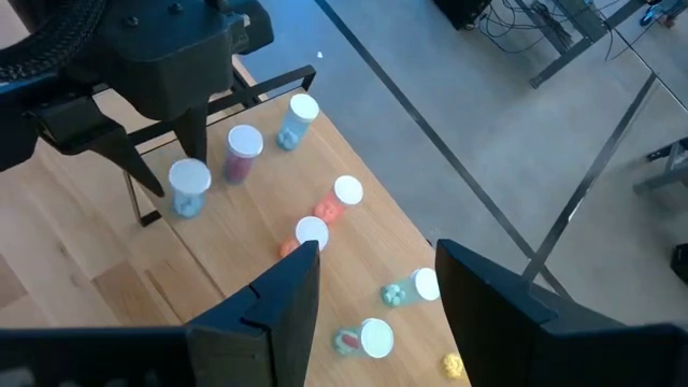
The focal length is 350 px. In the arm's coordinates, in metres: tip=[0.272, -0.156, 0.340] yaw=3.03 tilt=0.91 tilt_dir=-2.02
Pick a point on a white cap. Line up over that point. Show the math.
White cap: pixel (244, 138)
Spot straight below the gripper: (264, 326)
Offset right in the picture: about -0.042 m
Offset up in the picture: about 0.130 m
Picture right, in the arm's axes = (cos(yaw), sin(yaw)) = (cos(3.03), sin(3.03)) = (-0.994, 0.111)
Picture up, in the arm's axes = (-sin(yaw), cos(yaw)) = (-0.111, -0.994)
Move = offset right * picture right + offset up * picture up = -0.042 * (-0.994, 0.111) + 0.130 * (-0.111, -0.994) = (0.027, -0.134) m
Target = tip + move = (0.272, -0.156) + (0.027, -0.134) = (0.299, -0.290) m
Distance to move = sqrt(0.027^2 + (-0.134)^2) = 0.137 m
Lined up already (within 0.02 m)? 0.137 >= 0.02, so no
